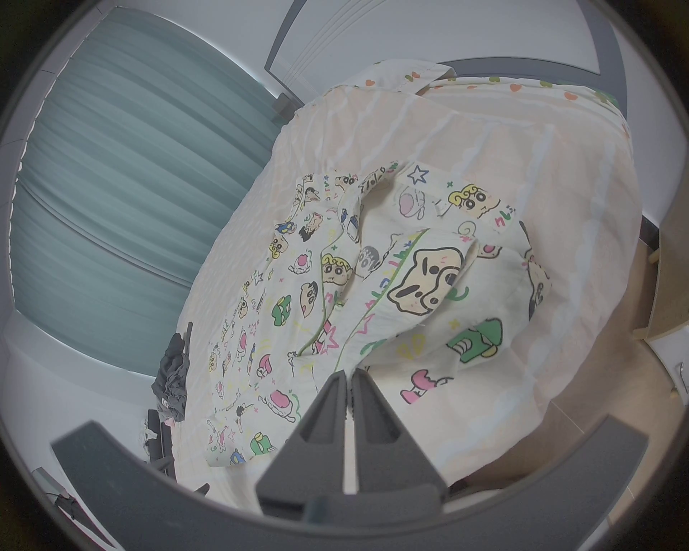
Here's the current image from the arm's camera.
**I want to know how far the surface at (356, 148) is from the camera. I need it in millimetres. Tell me briefly.**
That's 294 millimetres.

**I want to know how far the surface at (329, 198) is from the camera. I need it in millimetres. Tell me briefly.**
That's 298 millimetres.

**I want to know how far the surface at (279, 111) is from the camera. I need it in millimetres. Tell me briefly.**
That's 993 millimetres.

**I want to know how far the surface at (500, 299) is from the camera. I need it in millimetres. Tell me briefly.**
That's 96 millimetres.

